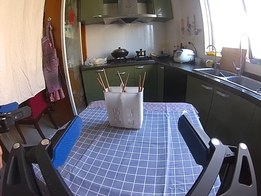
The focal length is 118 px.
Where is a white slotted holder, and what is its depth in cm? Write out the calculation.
Pixel: (123, 107)
Edge pixels: (106, 107), (143, 108)
Span in pixels = sqrt((143 - 106)**2 + (108 - 107)**2) = 37 px
Physical span ~ 14.1 cm
Distance from the camera = focal length * physical span / span in pixels = 118 * 14.1 / 37 = 45.0 cm
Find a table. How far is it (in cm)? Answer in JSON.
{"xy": [149, 159], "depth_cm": 29.7}
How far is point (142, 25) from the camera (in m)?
2.292
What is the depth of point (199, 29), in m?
1.421
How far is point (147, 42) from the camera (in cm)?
239.4
